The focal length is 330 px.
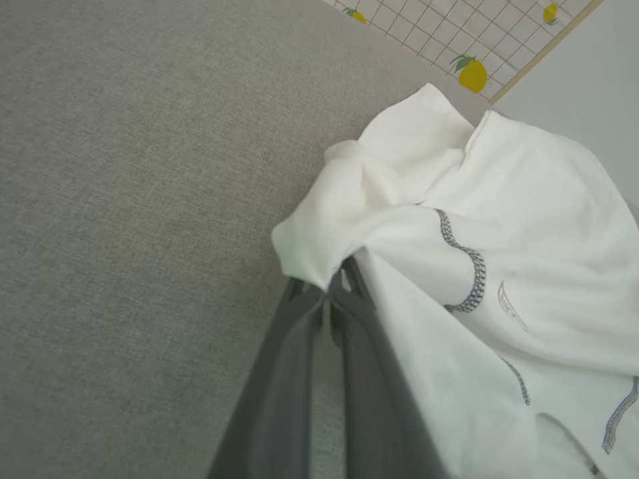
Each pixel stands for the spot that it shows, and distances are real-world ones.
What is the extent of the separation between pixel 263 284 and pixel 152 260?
0.180ft

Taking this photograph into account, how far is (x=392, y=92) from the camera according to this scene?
0.974ft

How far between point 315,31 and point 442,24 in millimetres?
646

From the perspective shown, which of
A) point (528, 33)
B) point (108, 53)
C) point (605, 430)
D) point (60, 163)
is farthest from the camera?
point (528, 33)

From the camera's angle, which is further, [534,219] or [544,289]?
[534,219]

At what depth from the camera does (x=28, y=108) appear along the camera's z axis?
0.156m

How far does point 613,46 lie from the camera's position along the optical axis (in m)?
0.845

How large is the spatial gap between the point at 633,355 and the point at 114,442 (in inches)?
13.44

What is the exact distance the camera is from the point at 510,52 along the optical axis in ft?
2.550

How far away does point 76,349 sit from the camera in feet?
0.429

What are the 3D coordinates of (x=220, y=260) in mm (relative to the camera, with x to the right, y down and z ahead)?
(-51, 10, 166)

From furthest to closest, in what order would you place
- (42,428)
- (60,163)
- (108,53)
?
(108,53), (60,163), (42,428)

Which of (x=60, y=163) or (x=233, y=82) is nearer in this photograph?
(x=60, y=163)

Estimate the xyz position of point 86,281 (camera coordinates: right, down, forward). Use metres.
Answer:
(-0.103, 0.018, 0.140)

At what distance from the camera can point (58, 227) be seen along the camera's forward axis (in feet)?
0.466

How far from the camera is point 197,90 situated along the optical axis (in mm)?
202

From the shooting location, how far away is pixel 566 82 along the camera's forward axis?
95.5cm

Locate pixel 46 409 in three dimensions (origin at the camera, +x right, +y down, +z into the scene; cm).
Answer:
(-10.7, 6.7, 12.2)

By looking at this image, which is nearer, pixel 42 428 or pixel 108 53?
pixel 42 428

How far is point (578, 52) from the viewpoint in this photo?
2.900ft

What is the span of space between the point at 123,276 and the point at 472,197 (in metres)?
0.229

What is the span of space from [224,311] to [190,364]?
2.7 cm

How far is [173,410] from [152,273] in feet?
0.201
